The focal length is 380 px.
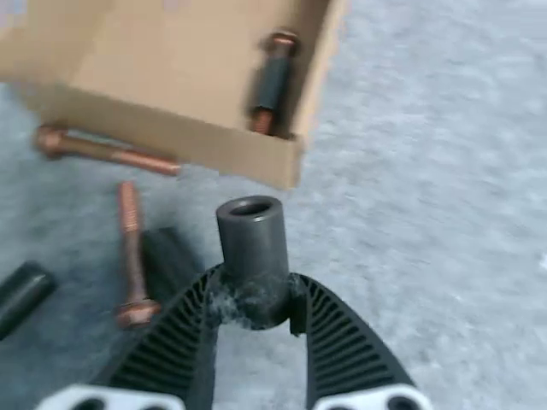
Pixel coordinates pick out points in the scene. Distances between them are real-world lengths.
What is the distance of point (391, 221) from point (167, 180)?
12.2 centimetres

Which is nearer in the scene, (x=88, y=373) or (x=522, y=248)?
(x=88, y=373)

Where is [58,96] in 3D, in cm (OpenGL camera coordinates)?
(-10.6, 5.1, -18.3)

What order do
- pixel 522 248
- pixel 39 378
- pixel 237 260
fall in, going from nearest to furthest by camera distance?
pixel 237 260
pixel 39 378
pixel 522 248

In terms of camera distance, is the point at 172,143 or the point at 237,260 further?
the point at 172,143

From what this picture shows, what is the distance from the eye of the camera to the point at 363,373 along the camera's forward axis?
8.4 centimetres

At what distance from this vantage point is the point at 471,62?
24.8 cm

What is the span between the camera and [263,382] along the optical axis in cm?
17.2

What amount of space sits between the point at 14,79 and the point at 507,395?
0.877 ft

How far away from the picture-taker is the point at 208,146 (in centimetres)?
18.6

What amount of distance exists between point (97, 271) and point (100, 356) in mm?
40

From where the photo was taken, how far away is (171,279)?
17.8 cm

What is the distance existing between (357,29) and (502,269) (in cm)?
17.2

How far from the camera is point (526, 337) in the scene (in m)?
0.183

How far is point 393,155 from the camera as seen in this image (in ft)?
0.719

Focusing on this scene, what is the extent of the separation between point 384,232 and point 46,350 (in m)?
0.169

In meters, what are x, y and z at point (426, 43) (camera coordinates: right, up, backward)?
(0.093, 0.106, -0.253)

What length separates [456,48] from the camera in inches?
9.93

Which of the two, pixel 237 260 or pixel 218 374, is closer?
pixel 237 260

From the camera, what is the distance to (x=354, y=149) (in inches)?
8.65

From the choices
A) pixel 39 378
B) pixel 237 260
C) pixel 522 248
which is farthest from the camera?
pixel 522 248

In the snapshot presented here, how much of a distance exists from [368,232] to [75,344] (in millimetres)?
149

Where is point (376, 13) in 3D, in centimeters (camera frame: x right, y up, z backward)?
(6.3, 13.0, -26.2)
